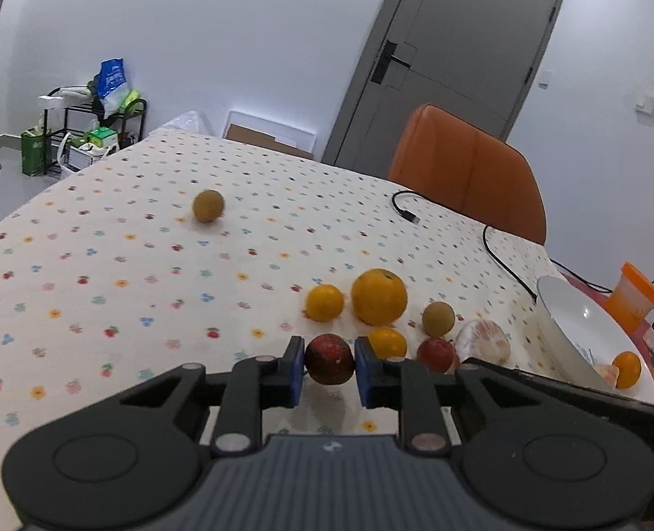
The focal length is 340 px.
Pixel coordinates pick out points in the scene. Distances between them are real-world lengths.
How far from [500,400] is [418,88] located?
66.61 inches

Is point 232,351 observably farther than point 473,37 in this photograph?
No

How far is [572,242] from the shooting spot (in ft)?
3.333

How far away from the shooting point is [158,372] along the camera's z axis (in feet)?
0.459

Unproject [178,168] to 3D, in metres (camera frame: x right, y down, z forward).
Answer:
(-0.159, -0.104, 0.323)

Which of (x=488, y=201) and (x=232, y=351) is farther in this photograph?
(x=488, y=201)

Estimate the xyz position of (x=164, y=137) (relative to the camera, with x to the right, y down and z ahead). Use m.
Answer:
(-0.219, -0.171, 0.388)

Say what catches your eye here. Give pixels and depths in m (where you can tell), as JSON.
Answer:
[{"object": "dark red round fruit", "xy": [329, 360], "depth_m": 0.132}, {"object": "peeled pomelo segment", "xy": [483, 341], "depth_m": 0.222}, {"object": "lone brown fruit", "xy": [208, 206], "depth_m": 0.250}, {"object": "orange-lidded cup", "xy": [632, 298]}, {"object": "orange chair", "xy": [465, 168], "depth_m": 0.653}, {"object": "black cable", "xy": [488, 250]}]

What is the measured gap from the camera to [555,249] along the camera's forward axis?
3.611 feet

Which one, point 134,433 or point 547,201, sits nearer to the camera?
point 134,433

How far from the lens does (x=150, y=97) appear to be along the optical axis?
1435 mm

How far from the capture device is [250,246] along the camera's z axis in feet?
0.828

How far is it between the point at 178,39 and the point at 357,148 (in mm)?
1114

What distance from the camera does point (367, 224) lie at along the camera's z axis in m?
0.354

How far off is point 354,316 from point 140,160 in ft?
0.927

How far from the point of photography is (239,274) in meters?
0.221

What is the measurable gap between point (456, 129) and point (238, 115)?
1226mm

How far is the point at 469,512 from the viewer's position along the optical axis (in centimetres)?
3.9
